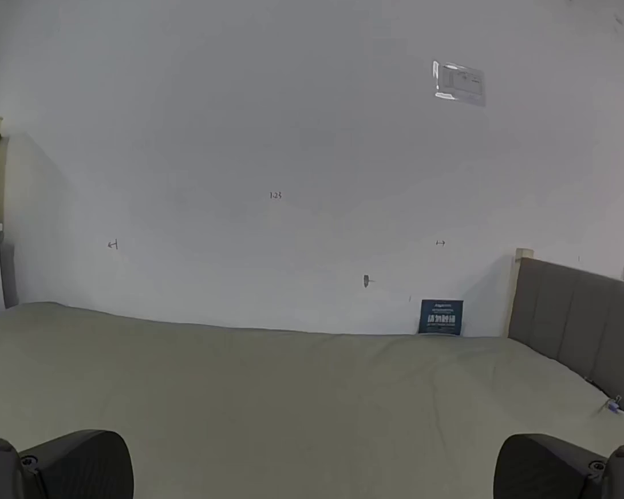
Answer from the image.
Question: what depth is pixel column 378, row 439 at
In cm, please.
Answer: 49.9 cm

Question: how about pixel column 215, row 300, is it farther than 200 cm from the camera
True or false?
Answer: False

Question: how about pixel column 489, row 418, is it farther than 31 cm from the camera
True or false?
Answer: True

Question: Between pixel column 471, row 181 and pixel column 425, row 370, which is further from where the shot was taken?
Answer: Pixel column 471, row 181

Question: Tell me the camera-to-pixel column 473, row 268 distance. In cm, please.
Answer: 113.7 cm

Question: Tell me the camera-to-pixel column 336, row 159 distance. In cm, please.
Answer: 109.5 cm

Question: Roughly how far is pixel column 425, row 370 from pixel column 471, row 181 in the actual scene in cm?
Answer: 72.7 cm

